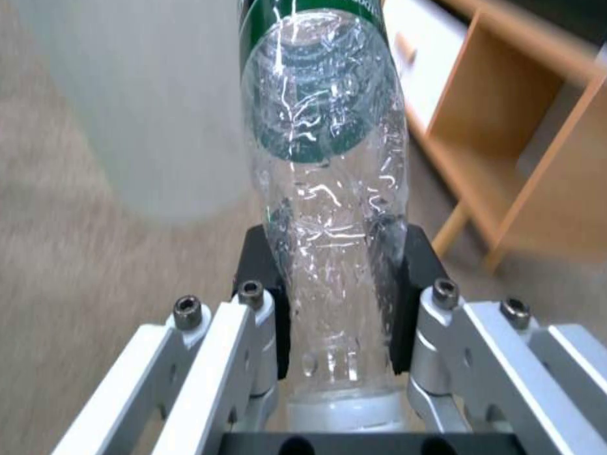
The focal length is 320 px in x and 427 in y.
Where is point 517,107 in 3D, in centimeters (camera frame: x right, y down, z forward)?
(53.6, -22.7, 79.5)

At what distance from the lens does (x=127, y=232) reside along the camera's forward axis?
536mm

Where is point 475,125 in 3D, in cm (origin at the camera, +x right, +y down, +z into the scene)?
(43.7, -19.5, 80.5)

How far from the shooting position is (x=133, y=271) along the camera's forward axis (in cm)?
49.4

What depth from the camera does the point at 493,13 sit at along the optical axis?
641 millimetres

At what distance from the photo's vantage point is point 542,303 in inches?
29.59

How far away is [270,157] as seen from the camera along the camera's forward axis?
0.10 m

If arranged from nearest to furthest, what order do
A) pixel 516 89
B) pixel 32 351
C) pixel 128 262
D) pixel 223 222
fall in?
pixel 32 351, pixel 128 262, pixel 223 222, pixel 516 89

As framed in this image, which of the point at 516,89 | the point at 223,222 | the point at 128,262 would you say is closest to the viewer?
the point at 128,262

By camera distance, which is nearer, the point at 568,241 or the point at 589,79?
the point at 589,79

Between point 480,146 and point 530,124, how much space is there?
14.1 centimetres

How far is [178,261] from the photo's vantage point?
0.53 metres

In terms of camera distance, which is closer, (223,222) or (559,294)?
(223,222)

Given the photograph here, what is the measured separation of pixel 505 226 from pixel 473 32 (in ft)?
1.10

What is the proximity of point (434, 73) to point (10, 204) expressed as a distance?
886 millimetres

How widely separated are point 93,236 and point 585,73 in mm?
778

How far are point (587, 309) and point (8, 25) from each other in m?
1.58

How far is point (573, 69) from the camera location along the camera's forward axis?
49.0 centimetres

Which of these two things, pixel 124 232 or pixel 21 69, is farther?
pixel 21 69

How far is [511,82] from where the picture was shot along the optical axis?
0.76 m

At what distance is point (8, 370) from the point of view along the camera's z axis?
370mm

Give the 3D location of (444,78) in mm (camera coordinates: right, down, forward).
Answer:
(335, -266, 754)

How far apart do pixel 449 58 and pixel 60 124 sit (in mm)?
864
